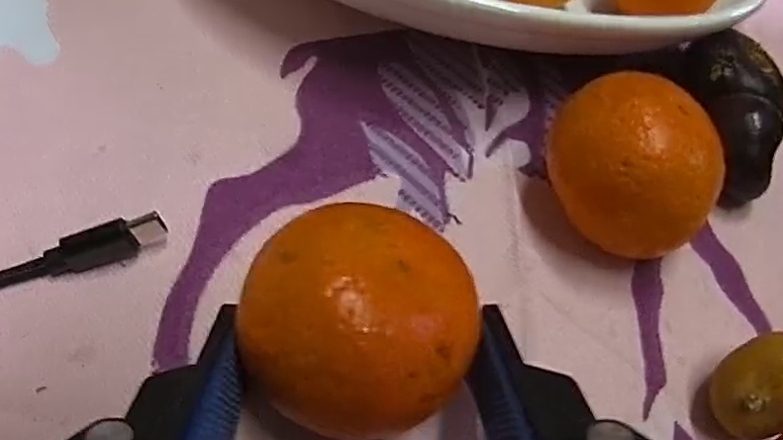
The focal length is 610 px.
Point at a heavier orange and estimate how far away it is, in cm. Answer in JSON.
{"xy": [357, 318], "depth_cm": 9.5}
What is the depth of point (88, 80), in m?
0.17
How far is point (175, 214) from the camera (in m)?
0.14
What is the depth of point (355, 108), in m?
0.17
